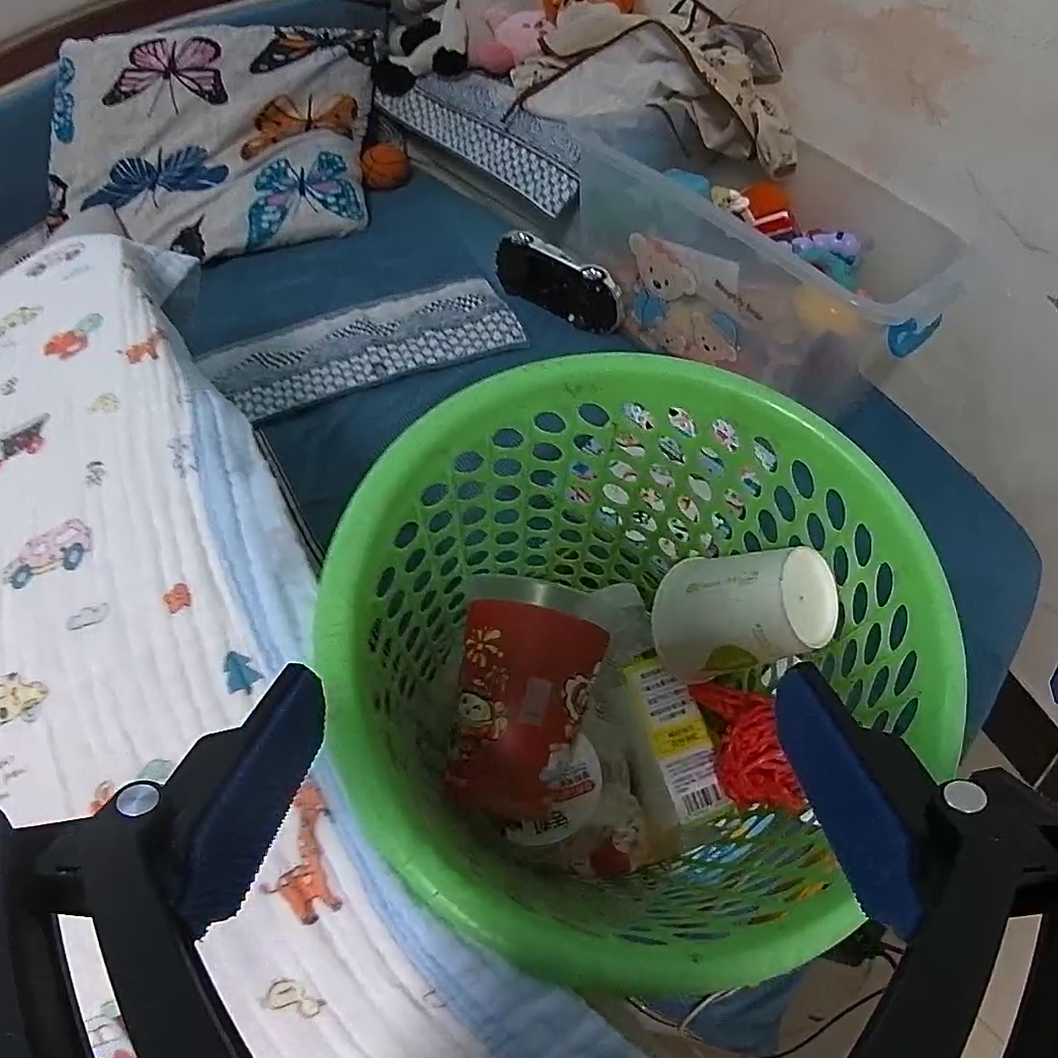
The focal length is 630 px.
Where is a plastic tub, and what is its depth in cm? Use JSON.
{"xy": [713, 293], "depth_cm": 61.6}
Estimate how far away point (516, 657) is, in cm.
29.3
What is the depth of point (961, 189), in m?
0.561
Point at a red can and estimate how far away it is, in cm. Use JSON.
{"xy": [533, 661], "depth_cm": 29.2}
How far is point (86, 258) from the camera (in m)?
0.343
